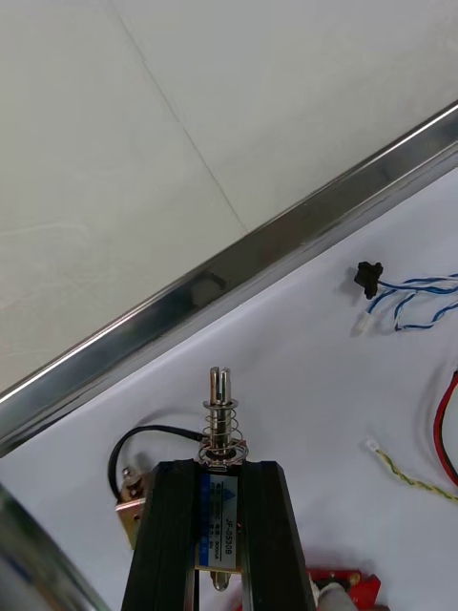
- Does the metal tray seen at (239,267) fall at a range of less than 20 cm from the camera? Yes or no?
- Yes.
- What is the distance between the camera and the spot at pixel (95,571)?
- 15.6 cm.
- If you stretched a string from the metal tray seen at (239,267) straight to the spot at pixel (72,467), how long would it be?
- 10.6 cm.
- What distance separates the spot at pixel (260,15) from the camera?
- 14.2 cm.
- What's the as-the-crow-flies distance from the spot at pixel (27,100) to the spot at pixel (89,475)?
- 14.6 cm.
